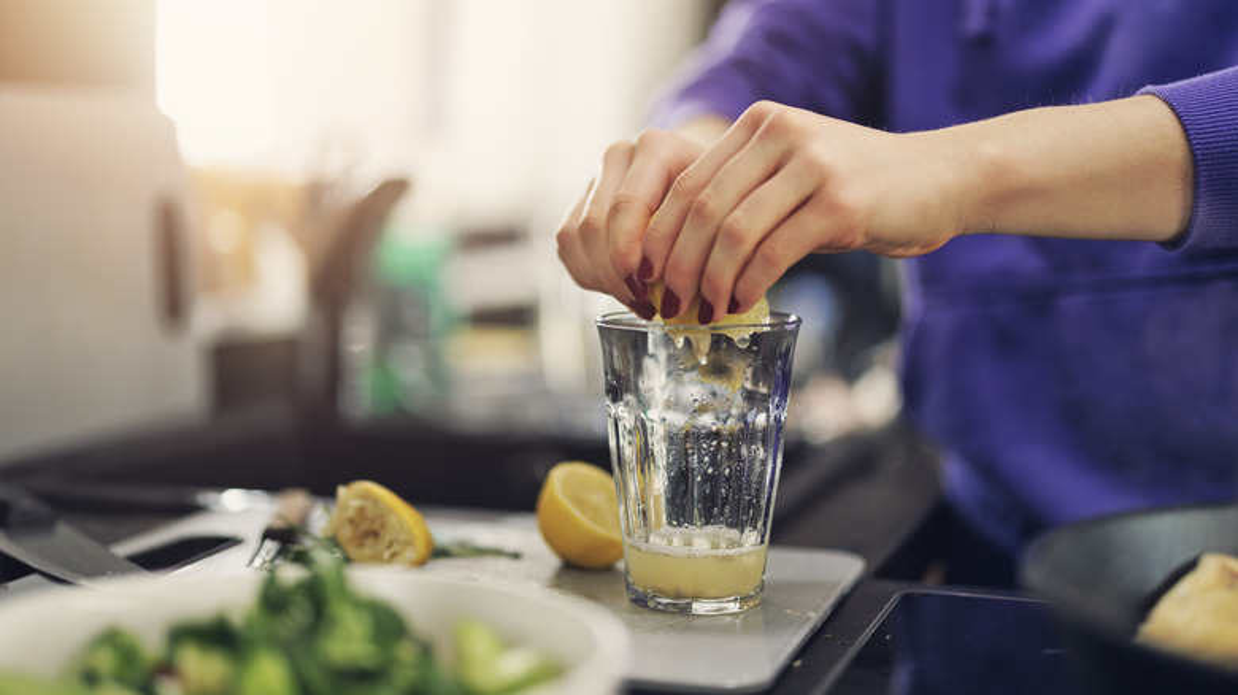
Distance of the squeezed lemon half at (699, 330) from the lens? [centimeters] No need to be exact. -> 75 centimetres
Actual length of the clear glass tumbler at (695, 456), please. [centimeters] No need to be exact. -> 12 centimetres
How wide is the clear glass tumbler at (695, 456) from the gripper's point of view? [centimeters] No need to be exact. -> 7 centimetres
